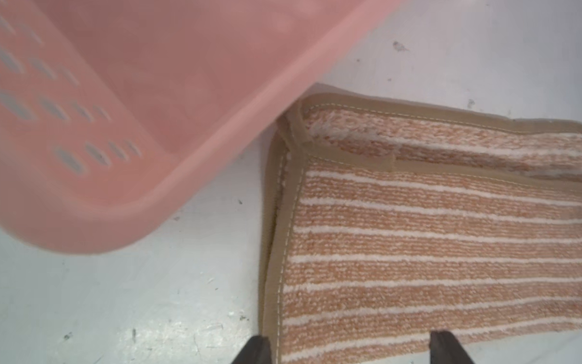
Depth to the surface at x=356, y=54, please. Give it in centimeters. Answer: Approximately 16.2 centimeters.
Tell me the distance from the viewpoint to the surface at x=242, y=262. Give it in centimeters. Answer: Roughly 16.4 centimeters.
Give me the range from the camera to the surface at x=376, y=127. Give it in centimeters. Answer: Looks like 17.1 centimeters.
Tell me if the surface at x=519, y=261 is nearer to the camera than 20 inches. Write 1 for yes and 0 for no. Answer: 1
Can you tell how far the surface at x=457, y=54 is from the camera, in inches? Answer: Maybe 7.0 inches.
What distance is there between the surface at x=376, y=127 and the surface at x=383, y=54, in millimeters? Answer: approx 37 millimeters
